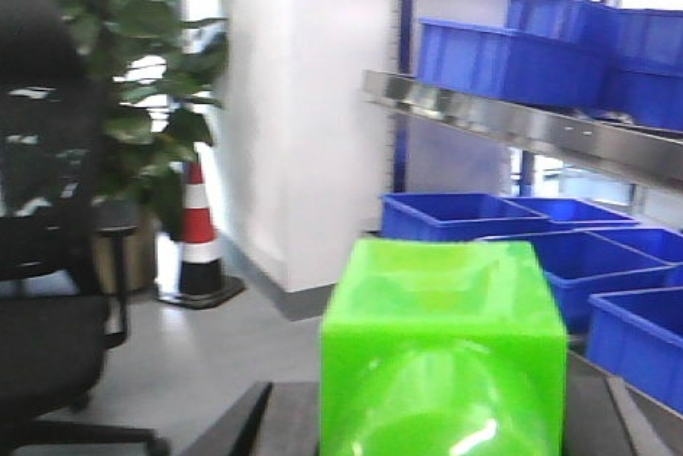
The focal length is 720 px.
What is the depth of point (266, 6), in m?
2.224
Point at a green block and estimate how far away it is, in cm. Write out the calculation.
Pixel: (442, 387)
Endpoints: (320, 419), (565, 419)
Apparent size = 565 − 320 = 245 px
Actual size ≈ 3.0 cm
Distance from the camera = focal length × actual size ÷ apparent size = 720 × 3.0 ÷ 245 = 8.8 cm
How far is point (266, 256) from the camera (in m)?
2.505
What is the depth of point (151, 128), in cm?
223.6
